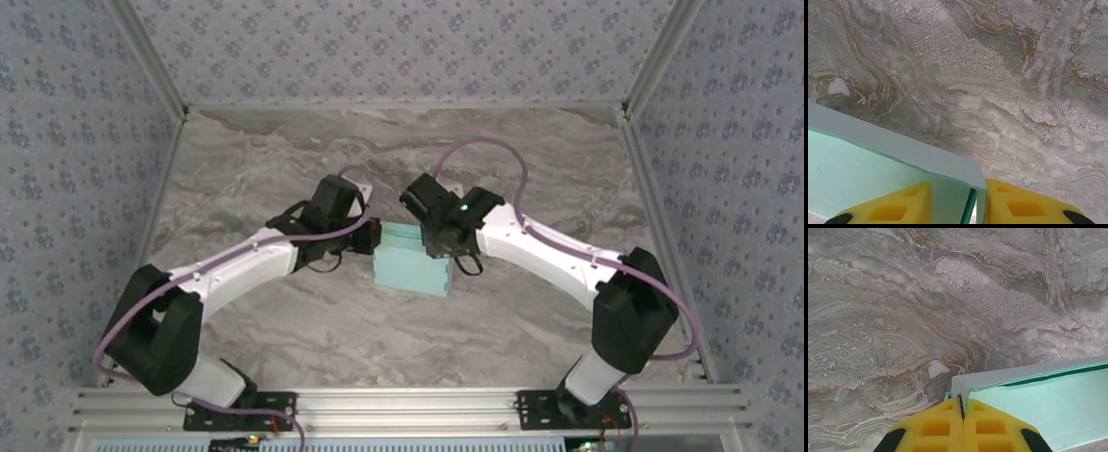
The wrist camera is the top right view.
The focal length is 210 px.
The spot at pixel column 1093, row 126 — depth? Reply in plain English.
Answer: From the viewpoint of this photo, the spot at pixel column 1093, row 126 is 222 millimeters away.
between the paper box at column 863, row 159 and the spot at pixel column 1060, row 182 which is further from camera
Reply in plain English.
Answer: For the paper box at column 863, row 159 versus the spot at pixel column 1060, row 182, the deeper object is the spot at pixel column 1060, row 182.
camera to the spot at pixel column 893, row 148 distance pls
Reply in plain English.
Answer: The distance between the lens and the spot at pixel column 893, row 148 is 106 millimeters.
